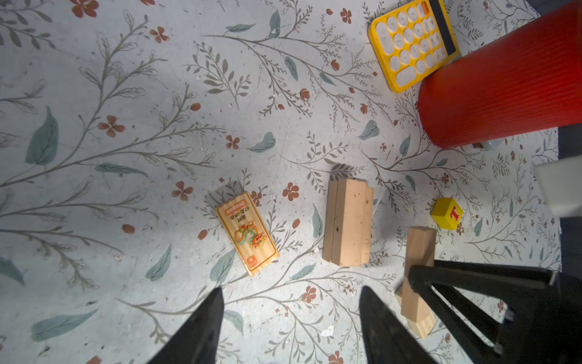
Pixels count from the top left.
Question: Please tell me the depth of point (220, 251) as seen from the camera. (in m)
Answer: Approx. 0.171 meters.

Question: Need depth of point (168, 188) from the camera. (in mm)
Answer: Approx. 157 millimeters.

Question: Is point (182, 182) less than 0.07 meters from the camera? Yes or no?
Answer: No.

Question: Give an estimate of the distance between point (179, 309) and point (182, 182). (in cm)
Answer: Approx. 9.1 centimeters.

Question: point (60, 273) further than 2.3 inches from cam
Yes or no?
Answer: Yes.

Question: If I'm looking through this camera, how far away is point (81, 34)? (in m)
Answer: Approx. 0.140 meters.

